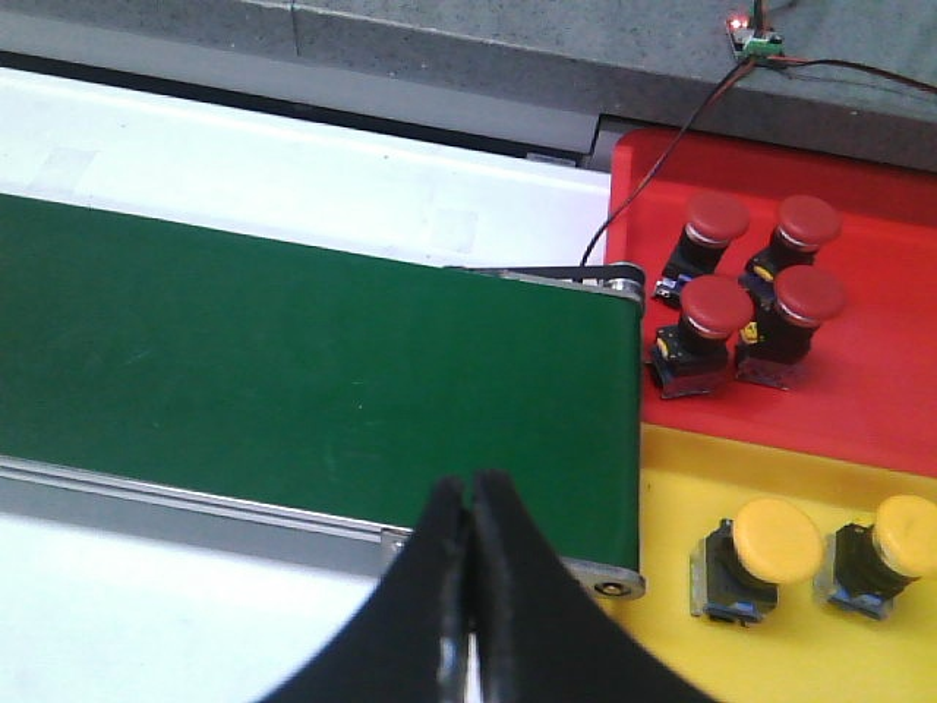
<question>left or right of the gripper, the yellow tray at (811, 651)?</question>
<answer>Right</answer>
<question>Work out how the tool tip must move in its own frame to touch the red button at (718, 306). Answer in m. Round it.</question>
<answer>Right 0.13 m, then down 0.05 m, then forward 0.26 m</answer>
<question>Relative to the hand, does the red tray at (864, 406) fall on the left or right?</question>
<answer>Right</answer>
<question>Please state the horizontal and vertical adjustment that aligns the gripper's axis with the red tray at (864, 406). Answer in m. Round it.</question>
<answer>Right 0.24 m, then down 0.12 m</answer>
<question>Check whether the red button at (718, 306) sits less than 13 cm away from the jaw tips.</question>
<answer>No</answer>
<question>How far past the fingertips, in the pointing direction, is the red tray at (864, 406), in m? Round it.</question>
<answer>0.30 m</answer>
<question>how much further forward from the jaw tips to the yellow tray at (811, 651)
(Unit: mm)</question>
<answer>179 mm</answer>
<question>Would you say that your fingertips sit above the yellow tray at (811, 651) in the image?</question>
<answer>Yes</answer>
